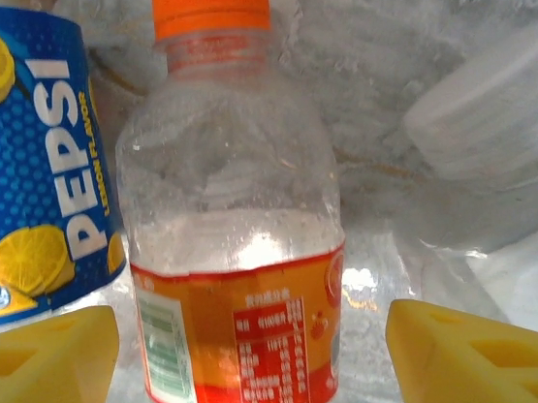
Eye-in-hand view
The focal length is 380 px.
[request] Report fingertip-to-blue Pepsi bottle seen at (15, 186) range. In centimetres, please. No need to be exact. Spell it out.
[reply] seven centimetres
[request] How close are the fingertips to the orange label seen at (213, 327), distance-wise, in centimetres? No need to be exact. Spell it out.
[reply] two centimetres
